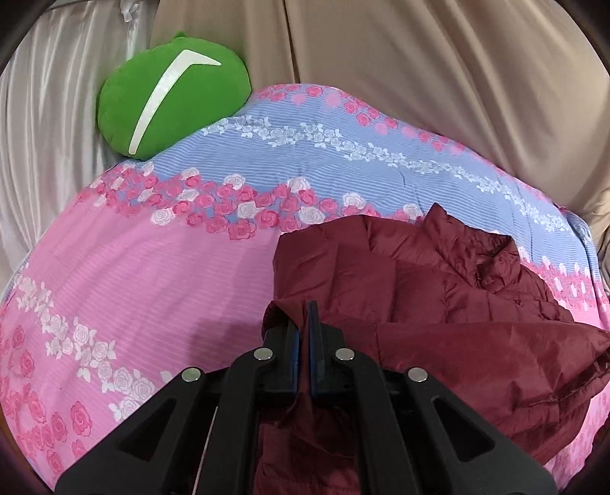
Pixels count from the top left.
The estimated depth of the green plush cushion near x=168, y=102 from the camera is 13.9 inches.
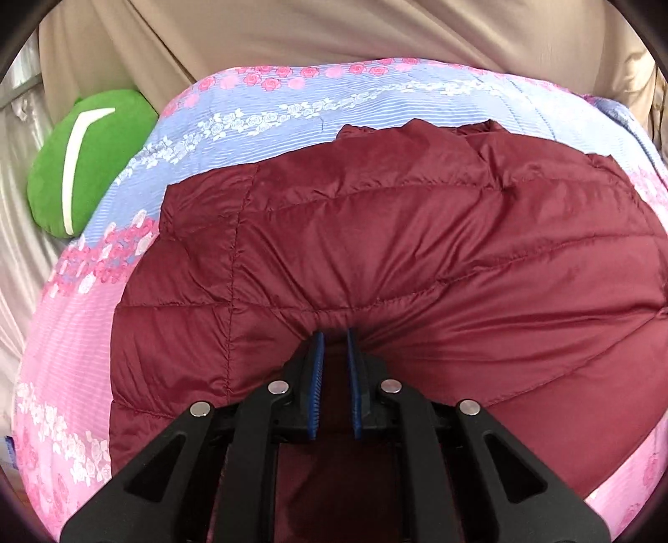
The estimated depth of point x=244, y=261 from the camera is 5.3 inches.
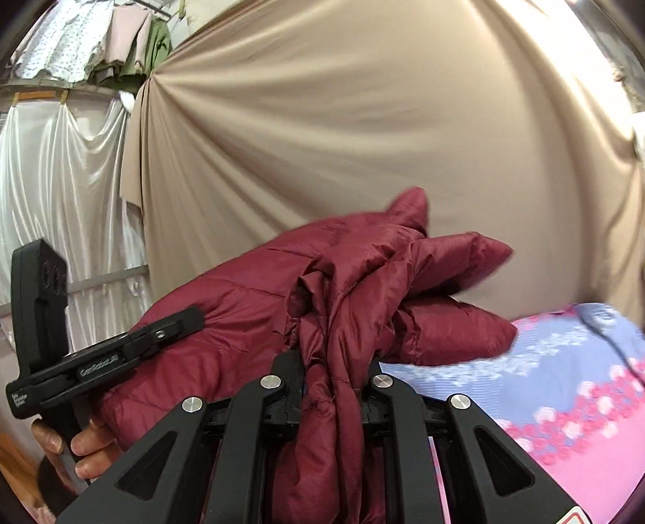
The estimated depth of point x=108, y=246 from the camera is 24.1 inches.
